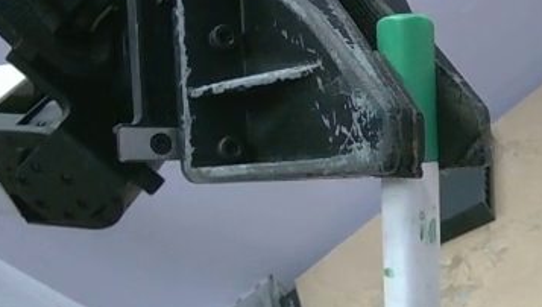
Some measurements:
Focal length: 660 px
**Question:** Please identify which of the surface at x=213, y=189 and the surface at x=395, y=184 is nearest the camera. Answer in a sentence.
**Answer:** Comparing the surface at x=213, y=189 and the surface at x=395, y=184, the smaller distance from the camera belongs to the surface at x=395, y=184.

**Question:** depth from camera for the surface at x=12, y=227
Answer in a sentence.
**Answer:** From the viewpoint of this photo, the surface at x=12, y=227 is 774 mm away.

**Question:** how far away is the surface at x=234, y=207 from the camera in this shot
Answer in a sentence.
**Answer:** The surface at x=234, y=207 has a depth from the camera of 786 mm.

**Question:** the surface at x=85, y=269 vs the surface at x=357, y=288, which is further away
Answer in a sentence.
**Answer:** Between the surface at x=357, y=288 and the surface at x=85, y=269, the one that lies farther from the camera is the surface at x=85, y=269.

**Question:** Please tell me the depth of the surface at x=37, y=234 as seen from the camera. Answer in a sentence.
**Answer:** The z-distance from the camera to the surface at x=37, y=234 is 778 mm.

